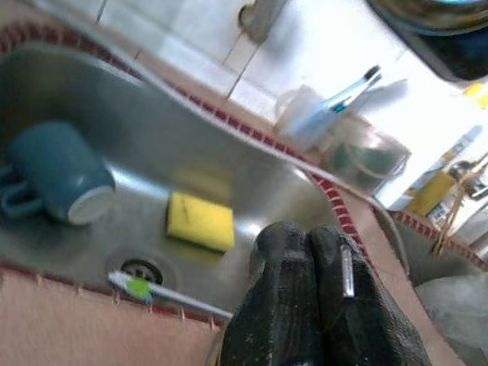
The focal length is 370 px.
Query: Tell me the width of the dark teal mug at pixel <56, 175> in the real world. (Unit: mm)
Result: 109 mm
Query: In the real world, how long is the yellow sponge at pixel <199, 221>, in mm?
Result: 97 mm
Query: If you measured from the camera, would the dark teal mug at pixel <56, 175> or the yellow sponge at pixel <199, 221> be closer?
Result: the dark teal mug
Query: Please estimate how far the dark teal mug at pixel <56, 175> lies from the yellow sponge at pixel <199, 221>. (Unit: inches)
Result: 7.6 in
